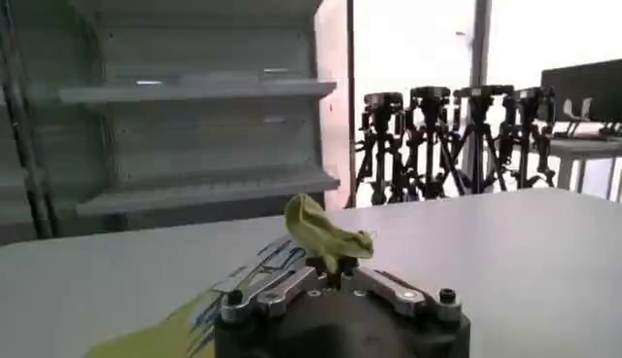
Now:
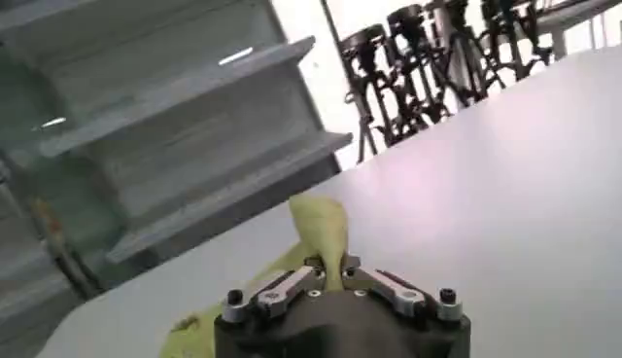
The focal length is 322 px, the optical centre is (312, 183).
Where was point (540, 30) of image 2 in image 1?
[552, 152]
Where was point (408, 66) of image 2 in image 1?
[418, 139]
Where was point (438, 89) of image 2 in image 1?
[441, 170]
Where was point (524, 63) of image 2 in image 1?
[528, 176]
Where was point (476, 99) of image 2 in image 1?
[473, 192]
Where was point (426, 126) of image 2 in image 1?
[417, 199]
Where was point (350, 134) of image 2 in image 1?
[338, 181]
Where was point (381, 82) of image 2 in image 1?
[387, 144]
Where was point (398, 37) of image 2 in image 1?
[417, 110]
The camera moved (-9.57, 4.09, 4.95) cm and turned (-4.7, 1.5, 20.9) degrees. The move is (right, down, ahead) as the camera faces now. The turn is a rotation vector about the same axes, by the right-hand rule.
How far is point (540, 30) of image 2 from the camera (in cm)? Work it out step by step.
Match in image 1: (552, 152)
Lens distortion: small
With the camera's turn undone = (552, 152) rotated by (4.7, -1.5, -20.9) degrees = (513, 44)
Disparity in x = 513 − 540 = -27 px
Pixels from centre = 513 − 312 = 201 px
Depth = (focal length × move right − pixels from centre × move ahead) / disparity = (322 × (-9.57) − 201 × 4.95) / (-27) = (-3081.54 − 994.95) / (-27) = -4076.49 / (-27) = 151.0 cm
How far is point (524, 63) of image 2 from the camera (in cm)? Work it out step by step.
Match in image 1: (528, 176)
Lens distortion: small
With the camera's turn undone = (528, 176) rotated by (4.7, -1.5, -20.9) degrees = (498, 75)
Disparity in x = 498 − 524 = -26 px
Pixels from centre = 498 − 312 = 186 px
Depth = (focal length × move right − pixels from centre × move ahead) / disparity = (322 × (-9.57) − 186 × 4.95) / (-26) = (-3081.54 − 920.7) / (-26) = -4002.24 / (-26) = 153.9 cm
